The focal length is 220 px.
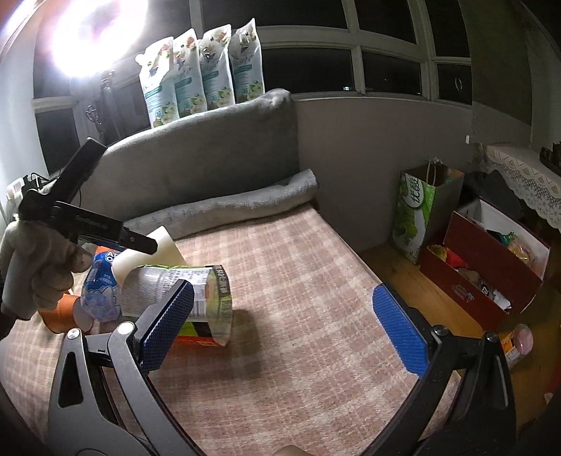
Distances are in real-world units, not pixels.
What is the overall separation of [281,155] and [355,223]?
0.898 ft

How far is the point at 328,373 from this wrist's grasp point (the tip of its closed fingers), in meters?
0.104

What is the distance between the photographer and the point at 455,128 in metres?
0.486

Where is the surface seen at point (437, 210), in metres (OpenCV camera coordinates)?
(0.393, -0.028, 0.441)

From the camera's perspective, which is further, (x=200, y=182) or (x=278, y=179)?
(x=278, y=179)

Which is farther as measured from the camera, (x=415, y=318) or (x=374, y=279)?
(x=374, y=279)

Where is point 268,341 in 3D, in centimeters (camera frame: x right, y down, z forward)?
(-1.3, 11.6, 18.8)

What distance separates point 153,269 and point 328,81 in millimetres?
1301

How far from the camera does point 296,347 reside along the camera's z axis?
0.582 ft

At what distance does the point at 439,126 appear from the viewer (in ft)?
1.529

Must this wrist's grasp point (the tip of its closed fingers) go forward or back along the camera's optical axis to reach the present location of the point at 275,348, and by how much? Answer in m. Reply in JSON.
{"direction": "forward", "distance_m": 0.050}

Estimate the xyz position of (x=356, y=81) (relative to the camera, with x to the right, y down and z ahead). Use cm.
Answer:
(46.2, -85.9, 106.7)

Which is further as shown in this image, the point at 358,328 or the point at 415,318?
the point at 358,328

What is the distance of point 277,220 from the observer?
366 mm

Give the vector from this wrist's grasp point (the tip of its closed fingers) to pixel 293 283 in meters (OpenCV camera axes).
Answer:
(0.013, 0.036, 0.118)

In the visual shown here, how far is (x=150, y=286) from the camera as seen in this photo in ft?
0.526

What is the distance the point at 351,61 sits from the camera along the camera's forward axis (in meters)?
1.006

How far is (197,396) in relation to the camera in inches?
5.43

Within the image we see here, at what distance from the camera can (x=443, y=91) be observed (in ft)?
3.698

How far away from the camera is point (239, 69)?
1.328 feet

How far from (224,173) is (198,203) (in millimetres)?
75

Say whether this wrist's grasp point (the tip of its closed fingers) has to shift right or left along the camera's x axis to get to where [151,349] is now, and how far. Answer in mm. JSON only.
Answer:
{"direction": "left", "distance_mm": 51}

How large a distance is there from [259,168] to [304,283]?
242 millimetres

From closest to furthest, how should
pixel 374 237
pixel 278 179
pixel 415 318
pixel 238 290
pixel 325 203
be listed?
1. pixel 415 318
2. pixel 238 290
3. pixel 278 179
4. pixel 325 203
5. pixel 374 237

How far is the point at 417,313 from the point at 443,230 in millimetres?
587

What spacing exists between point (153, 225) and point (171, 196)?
67 mm

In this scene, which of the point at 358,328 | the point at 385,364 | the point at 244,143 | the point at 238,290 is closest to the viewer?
the point at 385,364
